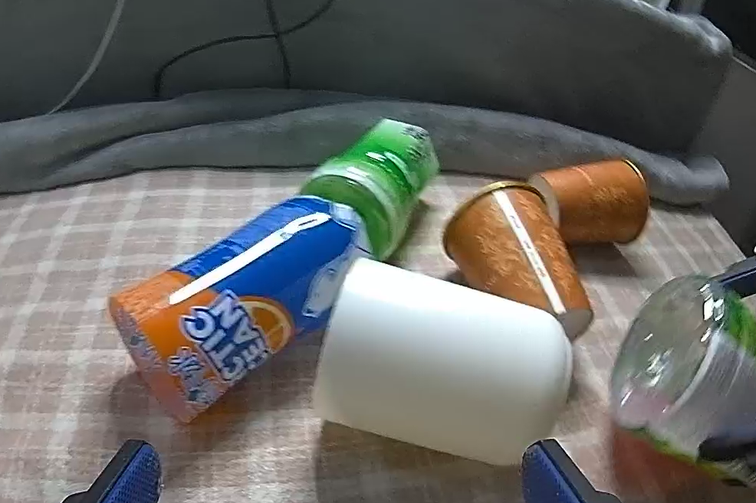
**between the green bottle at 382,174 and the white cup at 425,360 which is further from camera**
green bottle

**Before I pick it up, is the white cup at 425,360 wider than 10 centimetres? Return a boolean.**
False

